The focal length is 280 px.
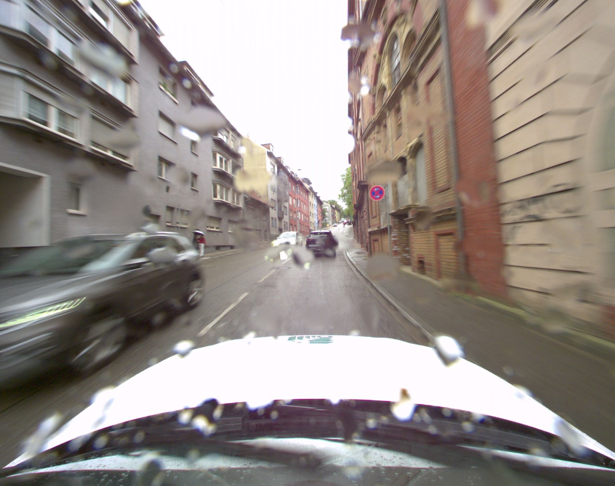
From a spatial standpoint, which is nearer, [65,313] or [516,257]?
[65,313]

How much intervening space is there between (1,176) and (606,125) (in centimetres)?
1551

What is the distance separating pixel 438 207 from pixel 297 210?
5208cm

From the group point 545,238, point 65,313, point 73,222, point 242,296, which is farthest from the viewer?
point 73,222

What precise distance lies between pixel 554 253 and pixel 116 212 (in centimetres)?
1623

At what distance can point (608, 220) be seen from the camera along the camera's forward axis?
3.25 metres

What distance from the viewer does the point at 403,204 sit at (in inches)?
393

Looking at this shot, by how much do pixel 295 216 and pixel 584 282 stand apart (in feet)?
180

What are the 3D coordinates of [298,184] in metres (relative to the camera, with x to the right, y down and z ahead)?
(-2.06, -12.83, 60.94)

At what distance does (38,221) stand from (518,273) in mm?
13717

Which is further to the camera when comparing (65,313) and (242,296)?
(242,296)

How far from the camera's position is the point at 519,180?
176 inches

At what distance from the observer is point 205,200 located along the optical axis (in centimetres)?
2193

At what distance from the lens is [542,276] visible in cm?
420

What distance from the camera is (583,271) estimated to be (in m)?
3.59

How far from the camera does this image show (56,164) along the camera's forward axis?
32.3 ft

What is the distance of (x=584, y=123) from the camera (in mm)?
3425

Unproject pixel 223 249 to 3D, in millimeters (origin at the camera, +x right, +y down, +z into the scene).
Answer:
(-7626, 575, 25258)

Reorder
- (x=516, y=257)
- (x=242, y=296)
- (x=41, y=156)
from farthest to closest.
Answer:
(x=41, y=156)
(x=242, y=296)
(x=516, y=257)

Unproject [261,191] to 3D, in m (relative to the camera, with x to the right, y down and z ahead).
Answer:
(-6.47, -7.27, 39.11)

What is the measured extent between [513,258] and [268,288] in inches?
216

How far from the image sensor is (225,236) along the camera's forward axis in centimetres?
2542

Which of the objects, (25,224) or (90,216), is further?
(90,216)
